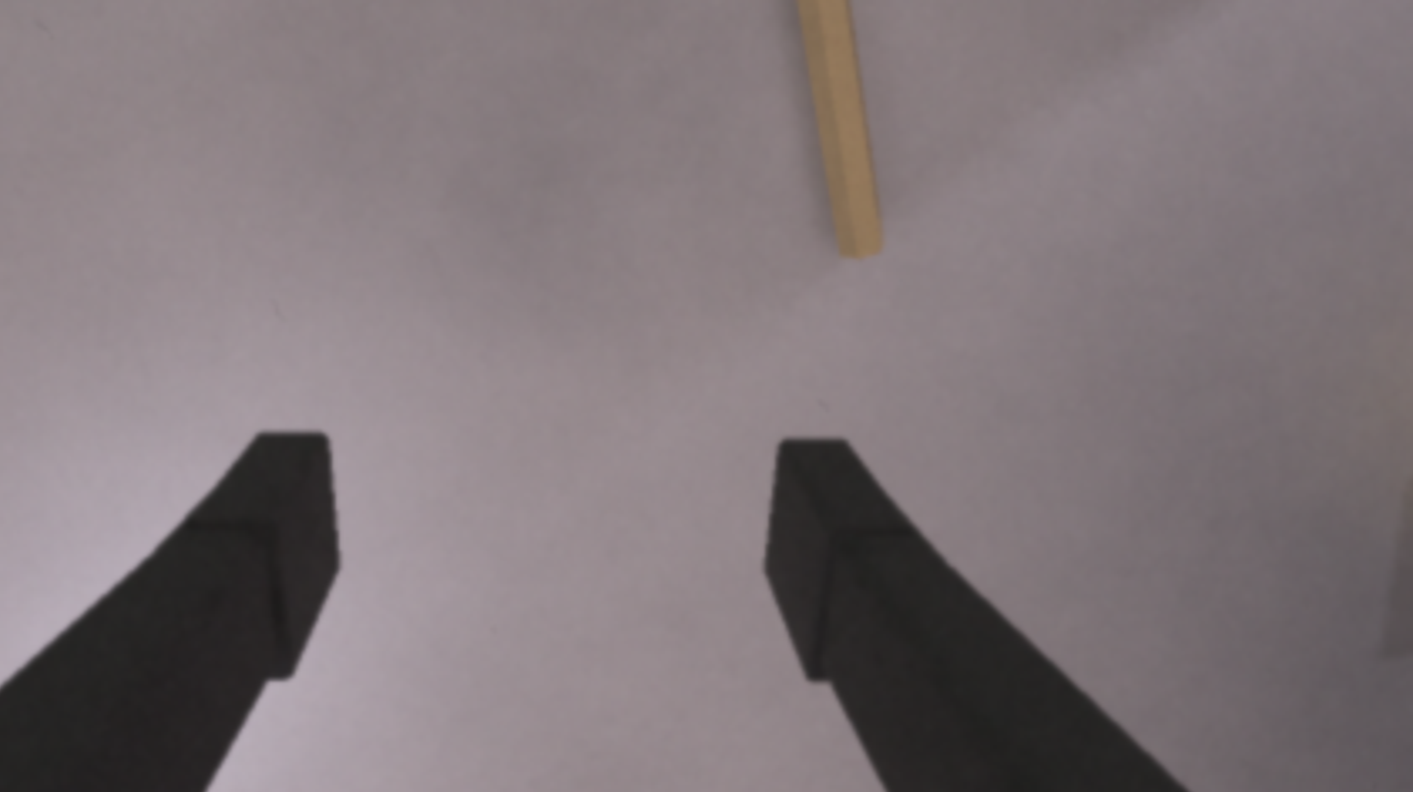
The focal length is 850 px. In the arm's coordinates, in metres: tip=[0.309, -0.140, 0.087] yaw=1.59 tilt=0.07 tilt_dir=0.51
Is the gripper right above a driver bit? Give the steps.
Driver bit: at (837, 82)
Going straight down, the gripper lands at: (546, 320)
Gap right in the picture ≈ 0.055 m
Gap up in the picture ≈ 0.053 m
Picture right, in the arm's axes = (cos(yaw), sin(yaw)) = (cos(1.59), sin(1.59)) = (-0.019, 1.000)
Picture up, in the arm's axes = (-sin(yaw), cos(yaw)) = (-1.000, -0.019)
Move = gap right · picture right + gap up · picture up = 0.055 · (-0.019, 1.000) + 0.053 · (-1.000, -0.019) = (-0.054, 0.054) m
Target = tip + move = (0.309, -0.140) + (-0.054, 0.054) = (0.255, -0.086) m
Length of the move = √((-0.054)² + 0.054²) = 0.076 m
Lined up (within 0.02 m)? 0.076 ≥ 0.02, so no
